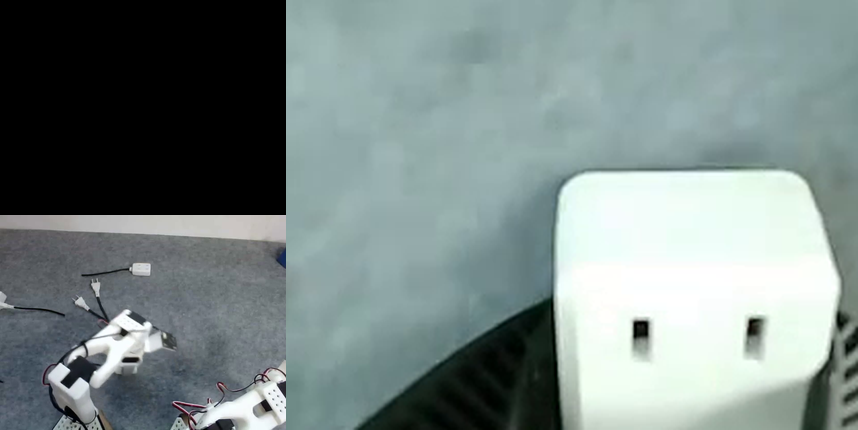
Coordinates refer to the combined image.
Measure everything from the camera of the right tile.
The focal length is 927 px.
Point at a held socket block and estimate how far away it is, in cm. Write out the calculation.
Pixel: (694, 350)
Edge pixels: (556, 362), (827, 362)
Span in pixels = 827 - 556 = 271 px
Actual span ≈ 3.1 cm
Depth = focal length × actual span / span in pixels = 927 × 3.1 / 271 = 10.6 cm
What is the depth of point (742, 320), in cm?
10.3
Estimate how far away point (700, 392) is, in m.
0.109
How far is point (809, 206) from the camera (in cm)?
10.9
